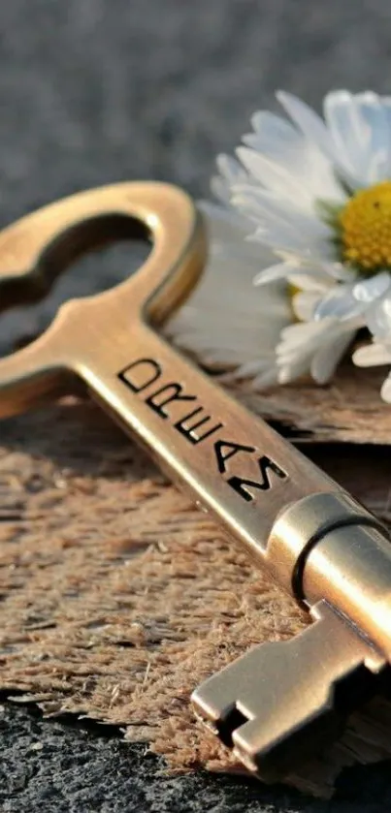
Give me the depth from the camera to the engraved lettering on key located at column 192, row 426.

5.4 inches

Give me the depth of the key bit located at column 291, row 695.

4.7 inches

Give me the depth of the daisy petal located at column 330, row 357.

5.9 inches

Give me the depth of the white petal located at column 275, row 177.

6.0 inches

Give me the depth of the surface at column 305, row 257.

5.8 inches

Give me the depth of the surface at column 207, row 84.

7.9 inches

